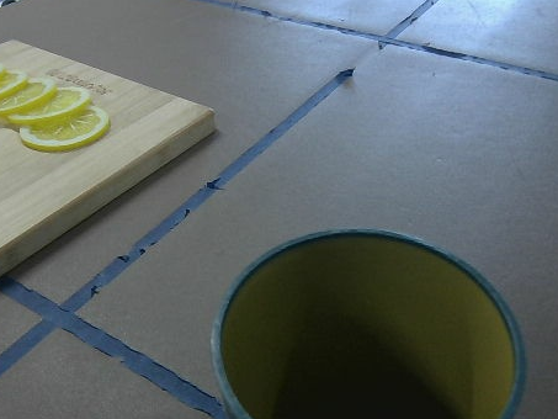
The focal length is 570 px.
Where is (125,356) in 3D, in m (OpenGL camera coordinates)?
(-0.072, -0.069, -0.265)

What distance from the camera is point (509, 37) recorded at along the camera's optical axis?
54.0 cm

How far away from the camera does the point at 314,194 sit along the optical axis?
1.178 feet

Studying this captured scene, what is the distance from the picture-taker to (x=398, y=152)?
394 millimetres

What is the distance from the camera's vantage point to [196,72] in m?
0.498

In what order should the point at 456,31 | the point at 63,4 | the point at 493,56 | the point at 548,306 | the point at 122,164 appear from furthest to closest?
the point at 63,4 → the point at 456,31 → the point at 493,56 → the point at 122,164 → the point at 548,306

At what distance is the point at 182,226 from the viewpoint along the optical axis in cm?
33.8

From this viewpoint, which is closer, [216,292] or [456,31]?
[216,292]

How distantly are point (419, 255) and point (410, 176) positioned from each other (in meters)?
0.207

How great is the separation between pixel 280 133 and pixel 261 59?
0.413 feet

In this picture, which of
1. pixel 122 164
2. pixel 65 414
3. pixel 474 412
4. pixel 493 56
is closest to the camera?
pixel 474 412

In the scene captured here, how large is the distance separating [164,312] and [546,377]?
180mm

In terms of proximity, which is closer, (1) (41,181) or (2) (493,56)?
(1) (41,181)

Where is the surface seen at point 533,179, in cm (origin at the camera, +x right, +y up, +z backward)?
(16.3, 1.9, -36.6)

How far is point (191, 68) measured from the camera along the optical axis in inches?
19.76

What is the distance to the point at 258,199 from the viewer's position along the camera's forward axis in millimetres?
357

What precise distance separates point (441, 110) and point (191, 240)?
0.226 metres

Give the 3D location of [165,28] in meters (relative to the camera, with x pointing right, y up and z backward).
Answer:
(-0.112, 0.178, -0.572)

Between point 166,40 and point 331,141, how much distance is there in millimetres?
232

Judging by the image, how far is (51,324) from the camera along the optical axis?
28.1 centimetres

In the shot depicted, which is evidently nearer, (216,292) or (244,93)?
(216,292)

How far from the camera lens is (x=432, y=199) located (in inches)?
13.89
